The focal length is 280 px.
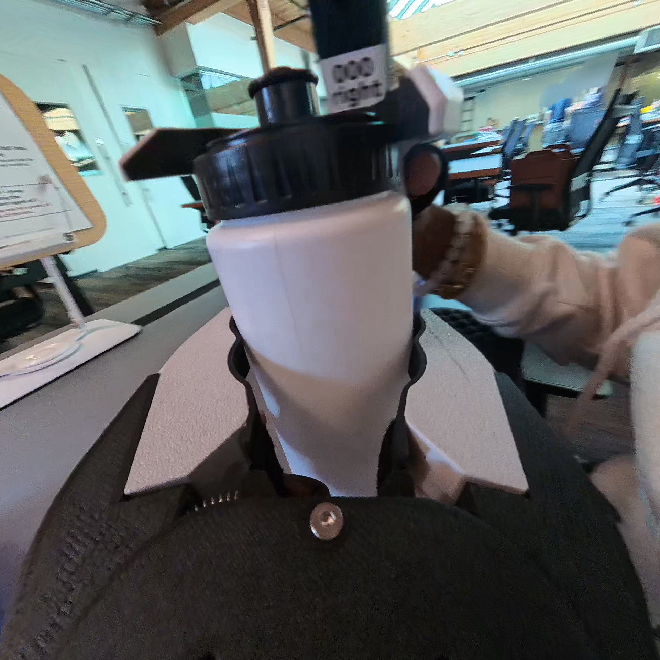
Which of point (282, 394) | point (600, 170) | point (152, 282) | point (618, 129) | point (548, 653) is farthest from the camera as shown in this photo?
point (600, 170)

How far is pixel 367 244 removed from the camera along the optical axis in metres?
0.08

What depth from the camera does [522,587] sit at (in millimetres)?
42

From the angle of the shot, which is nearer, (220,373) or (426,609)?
(426,609)

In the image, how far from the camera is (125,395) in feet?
1.07

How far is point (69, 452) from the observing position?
0.26 m

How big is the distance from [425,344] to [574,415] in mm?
320

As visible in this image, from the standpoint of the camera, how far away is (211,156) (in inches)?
2.79

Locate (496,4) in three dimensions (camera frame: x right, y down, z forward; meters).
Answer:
(2.813, -5.478, 4.667)

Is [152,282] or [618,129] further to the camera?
[618,129]

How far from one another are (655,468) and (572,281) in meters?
0.16

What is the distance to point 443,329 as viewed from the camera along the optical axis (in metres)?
0.11

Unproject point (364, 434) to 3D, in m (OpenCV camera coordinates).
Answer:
(0.013, 0.041, 0.107)

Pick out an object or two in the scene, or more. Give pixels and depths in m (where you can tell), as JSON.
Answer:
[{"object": "black screw lid", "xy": [293, 175], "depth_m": 0.068}, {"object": "black keyboard", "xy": [460, 322]}, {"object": "grey table", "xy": [71, 411], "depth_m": 0.315}, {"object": "white bottle", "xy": [314, 285], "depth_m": 0.077}]

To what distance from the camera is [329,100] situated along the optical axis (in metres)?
0.18

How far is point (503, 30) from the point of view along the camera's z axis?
4807 mm

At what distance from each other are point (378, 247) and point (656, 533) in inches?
8.28

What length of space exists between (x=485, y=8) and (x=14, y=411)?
304.46 inches
